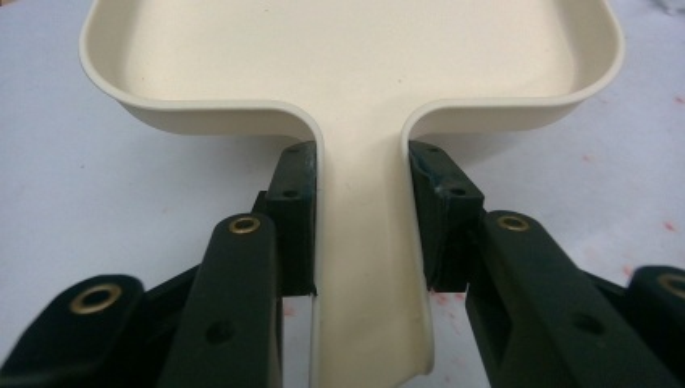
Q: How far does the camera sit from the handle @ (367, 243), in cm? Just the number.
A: 9.8
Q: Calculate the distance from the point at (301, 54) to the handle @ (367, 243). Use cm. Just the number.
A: 7.0
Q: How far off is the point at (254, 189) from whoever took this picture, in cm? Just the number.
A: 17.3
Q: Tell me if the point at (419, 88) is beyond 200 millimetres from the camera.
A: Nope.
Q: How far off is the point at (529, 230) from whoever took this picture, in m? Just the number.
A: 0.068
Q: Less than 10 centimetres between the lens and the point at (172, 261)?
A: Nope.
